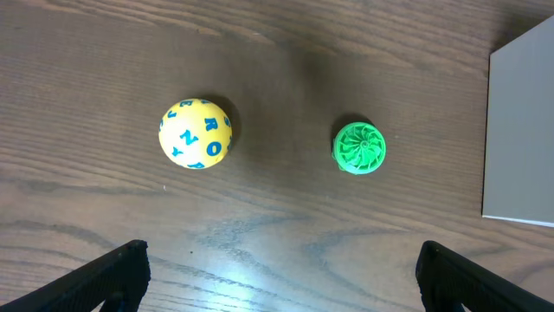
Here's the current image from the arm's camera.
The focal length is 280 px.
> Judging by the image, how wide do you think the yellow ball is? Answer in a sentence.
The physical width of the yellow ball comes out to 6.3 cm.
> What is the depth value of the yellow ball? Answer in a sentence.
The image puts the yellow ball at a depth of 23.7 cm.
